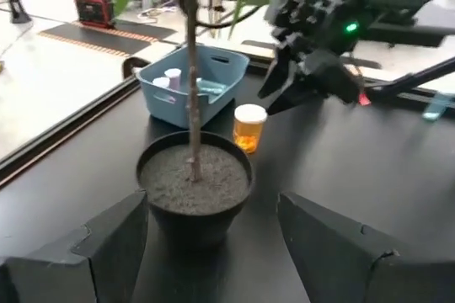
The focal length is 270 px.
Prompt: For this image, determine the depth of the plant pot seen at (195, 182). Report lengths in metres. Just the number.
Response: 0.282

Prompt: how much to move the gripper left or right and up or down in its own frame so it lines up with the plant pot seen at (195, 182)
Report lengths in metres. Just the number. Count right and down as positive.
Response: [-0.006, 0.068]

